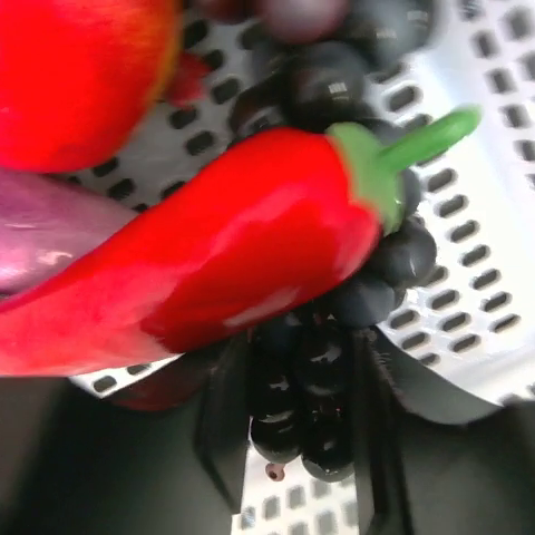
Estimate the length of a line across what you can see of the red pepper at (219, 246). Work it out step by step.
Actual span: about 3.2 cm
Endpoints: (185, 185), (260, 319)
Apparent span = sqrt((260 - 185)^2 + (319 - 185)^2) = 154 px
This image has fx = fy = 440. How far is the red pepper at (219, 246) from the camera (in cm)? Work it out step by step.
Depth = focal length * actual span / apparent span = 440 * 3.2 / 154 = 9.1 cm
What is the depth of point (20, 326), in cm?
9.7
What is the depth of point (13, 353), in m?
0.10
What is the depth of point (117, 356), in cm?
9.8
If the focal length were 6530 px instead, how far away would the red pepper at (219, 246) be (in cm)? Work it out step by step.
Depth = focal length * actual span / apparent span = 6530 * 3.2 / 154 = 135.7 cm
